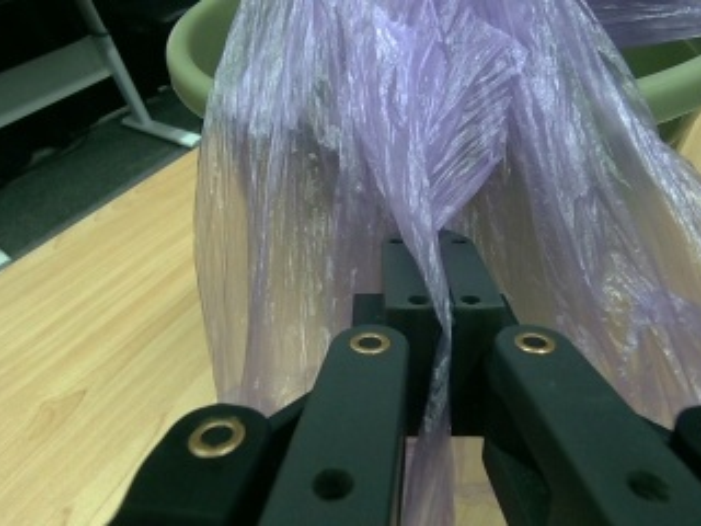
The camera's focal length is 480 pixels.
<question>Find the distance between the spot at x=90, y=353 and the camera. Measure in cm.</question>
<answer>34.3 centimetres.</answer>
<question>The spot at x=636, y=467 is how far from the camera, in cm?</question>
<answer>4.8 centimetres.</answer>
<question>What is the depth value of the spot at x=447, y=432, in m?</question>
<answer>0.084 metres.</answer>
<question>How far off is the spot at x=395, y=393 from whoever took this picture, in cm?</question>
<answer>6.3 centimetres.</answer>
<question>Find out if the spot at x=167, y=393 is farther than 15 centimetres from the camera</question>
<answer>Yes.</answer>
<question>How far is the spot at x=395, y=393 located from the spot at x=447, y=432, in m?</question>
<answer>0.028 metres.</answer>
